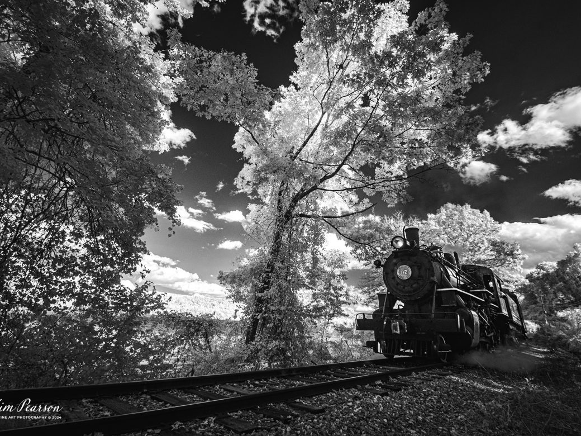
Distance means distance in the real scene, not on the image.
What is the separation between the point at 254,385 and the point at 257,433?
195 cm

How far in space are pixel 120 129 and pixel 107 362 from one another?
4.91 m

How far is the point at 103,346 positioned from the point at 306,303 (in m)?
5.57

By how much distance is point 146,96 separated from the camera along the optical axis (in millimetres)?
6347

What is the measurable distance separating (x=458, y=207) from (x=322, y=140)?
21.4 meters

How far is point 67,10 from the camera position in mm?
4252

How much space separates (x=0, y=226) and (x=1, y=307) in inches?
58.7

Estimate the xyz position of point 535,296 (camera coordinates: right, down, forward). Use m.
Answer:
(47.32, 15.10, 50.50)

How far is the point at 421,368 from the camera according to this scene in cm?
623

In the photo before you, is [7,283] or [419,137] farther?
[419,137]

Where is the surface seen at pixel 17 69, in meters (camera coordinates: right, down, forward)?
(-3.53, -1.93, 3.66)

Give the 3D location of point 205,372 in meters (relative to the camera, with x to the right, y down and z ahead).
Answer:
(-2.39, 4.39, 7.82)

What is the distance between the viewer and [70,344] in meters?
5.52

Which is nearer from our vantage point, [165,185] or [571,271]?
[165,185]

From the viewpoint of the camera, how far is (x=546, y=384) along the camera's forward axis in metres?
5.28

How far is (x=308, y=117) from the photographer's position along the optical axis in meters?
12.0

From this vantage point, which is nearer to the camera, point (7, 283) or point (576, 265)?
point (7, 283)

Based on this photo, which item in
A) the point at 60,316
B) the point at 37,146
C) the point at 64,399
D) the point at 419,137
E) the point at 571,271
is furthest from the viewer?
the point at 571,271

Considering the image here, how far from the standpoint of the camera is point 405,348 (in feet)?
24.0

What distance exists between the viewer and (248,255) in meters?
10.4

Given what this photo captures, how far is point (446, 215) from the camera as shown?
2592 cm

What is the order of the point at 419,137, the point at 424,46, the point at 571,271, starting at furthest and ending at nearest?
1. the point at 571,271
2. the point at 419,137
3. the point at 424,46

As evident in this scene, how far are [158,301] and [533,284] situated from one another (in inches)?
2624
